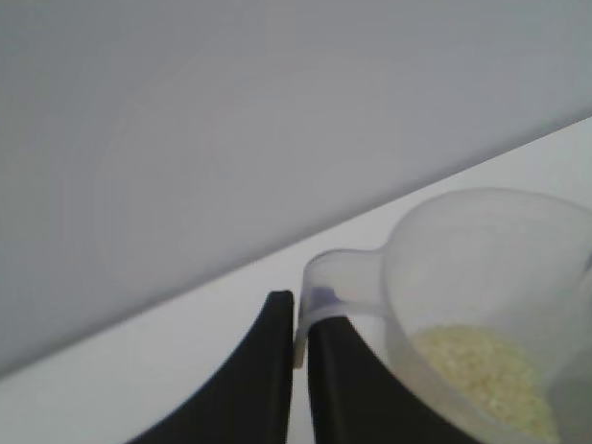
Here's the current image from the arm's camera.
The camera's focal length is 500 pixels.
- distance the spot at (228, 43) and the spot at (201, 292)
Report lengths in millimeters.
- Roughly 187 millimetres in a straight line.
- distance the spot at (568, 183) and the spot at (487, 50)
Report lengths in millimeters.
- Just about 146 millimetres.
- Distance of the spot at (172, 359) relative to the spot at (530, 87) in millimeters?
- They're about 382 millimetres apart.
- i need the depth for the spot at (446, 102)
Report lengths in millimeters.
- Depth: 409 millimetres.
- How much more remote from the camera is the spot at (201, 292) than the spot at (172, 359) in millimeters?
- Around 55 millimetres deeper.
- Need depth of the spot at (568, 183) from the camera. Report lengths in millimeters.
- 446 millimetres from the camera.
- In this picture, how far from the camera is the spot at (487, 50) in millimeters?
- Roughly 398 millimetres from the viewpoint.
